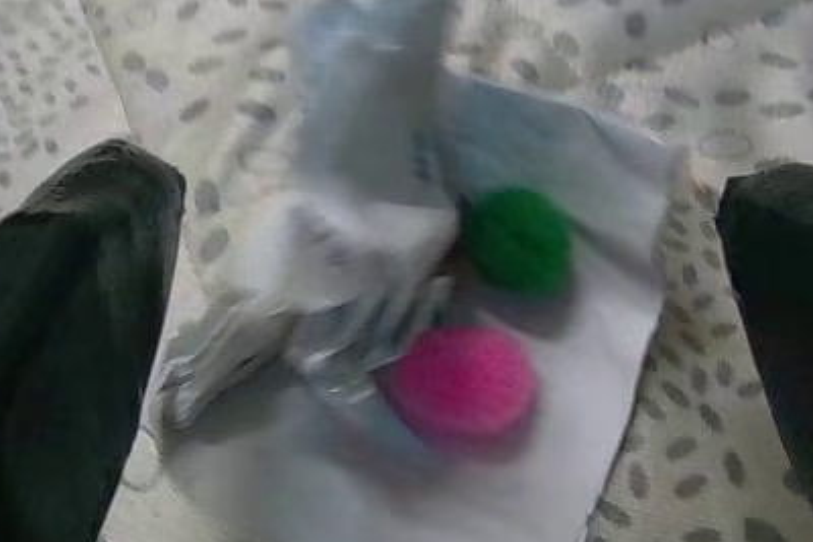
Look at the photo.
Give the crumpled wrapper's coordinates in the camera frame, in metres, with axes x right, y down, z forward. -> (-0.006, 0.017, 0.126)
